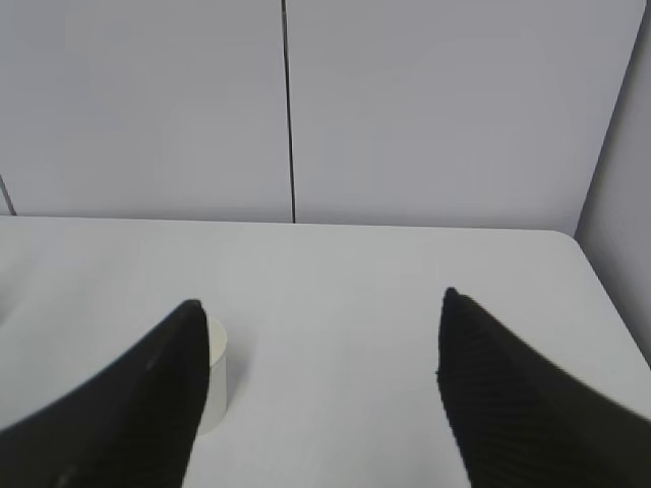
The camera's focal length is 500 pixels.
What's the lateral misalignment of the paper cup relative to the jaws? In cm, please. Number only. Count right as positive.
-8.8
How far should the end effector advance along its axis to be level with the paper cup? In cm, please. Number only.
22.9
up or down, tool frame, gripper line to the paper cup, how far
In cm, please. Number only. Positive means up.
-24.0
